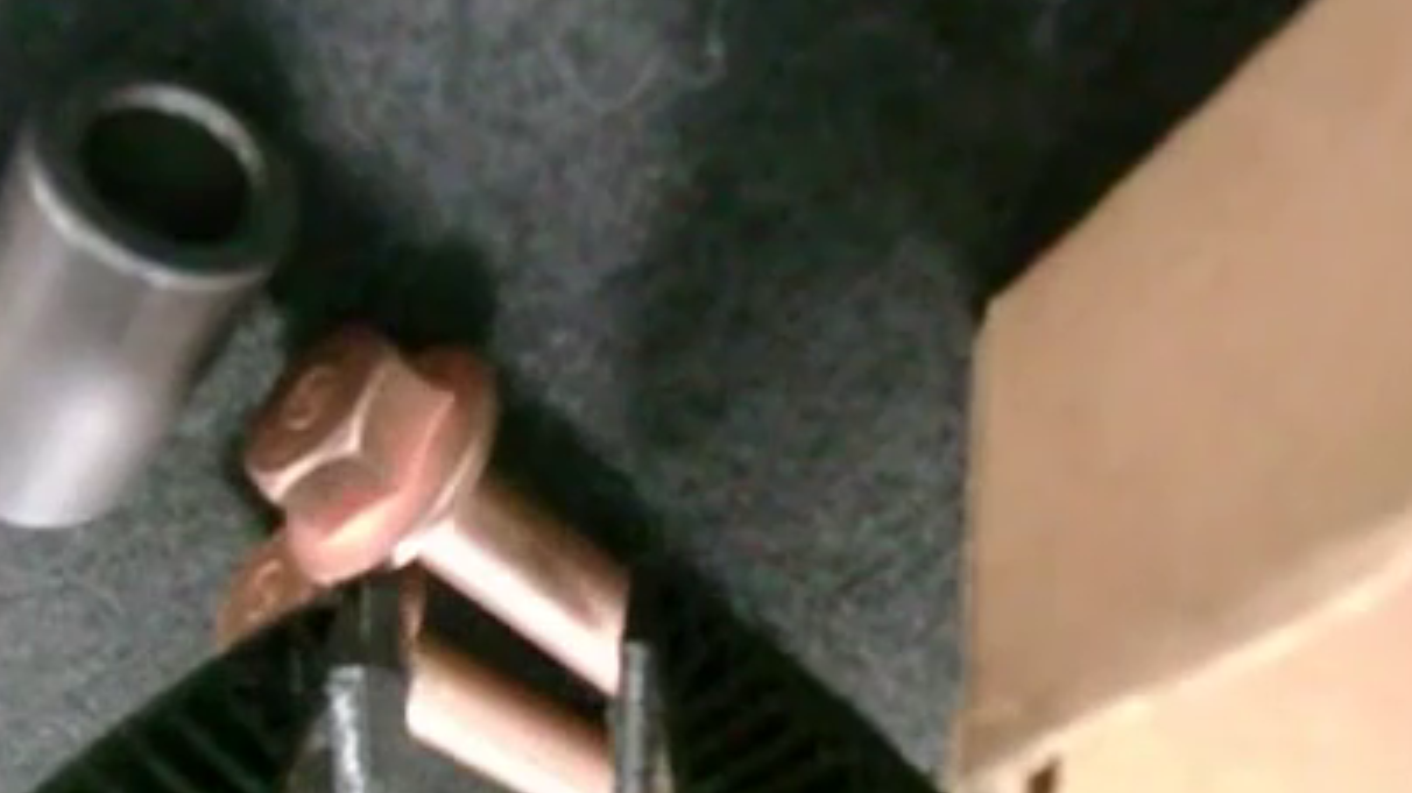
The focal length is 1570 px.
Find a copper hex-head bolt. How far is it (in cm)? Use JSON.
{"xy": [368, 448], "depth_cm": 12.2}
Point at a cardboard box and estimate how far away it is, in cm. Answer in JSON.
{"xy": [1252, 396], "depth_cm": 8.0}
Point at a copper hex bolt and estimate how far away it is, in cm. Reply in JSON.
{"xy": [470, 710], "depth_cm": 15.6}
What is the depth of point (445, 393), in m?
0.123
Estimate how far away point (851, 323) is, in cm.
11.7
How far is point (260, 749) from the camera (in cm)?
10.8
